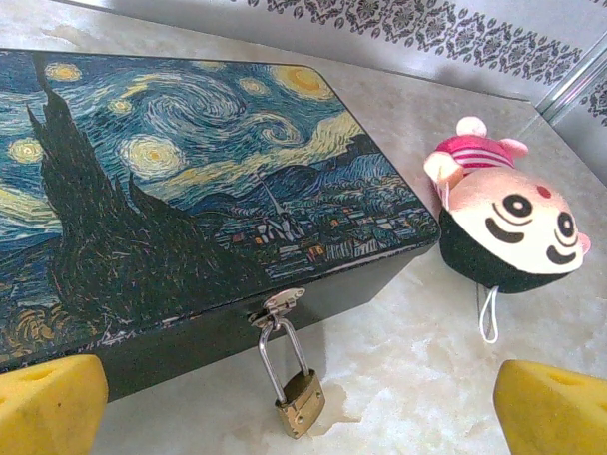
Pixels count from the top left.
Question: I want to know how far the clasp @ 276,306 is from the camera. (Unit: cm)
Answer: ~18.6 cm.

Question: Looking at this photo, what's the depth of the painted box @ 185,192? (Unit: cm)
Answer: ~19.2 cm.

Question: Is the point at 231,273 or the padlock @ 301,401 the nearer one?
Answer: The point at 231,273.

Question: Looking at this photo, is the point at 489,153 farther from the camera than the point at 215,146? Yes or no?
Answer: Yes.

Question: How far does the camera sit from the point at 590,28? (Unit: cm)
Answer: ~64.8 cm.

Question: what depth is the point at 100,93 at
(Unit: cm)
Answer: ~21.2 cm.

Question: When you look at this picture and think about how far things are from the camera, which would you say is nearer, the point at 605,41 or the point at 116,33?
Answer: The point at 116,33.

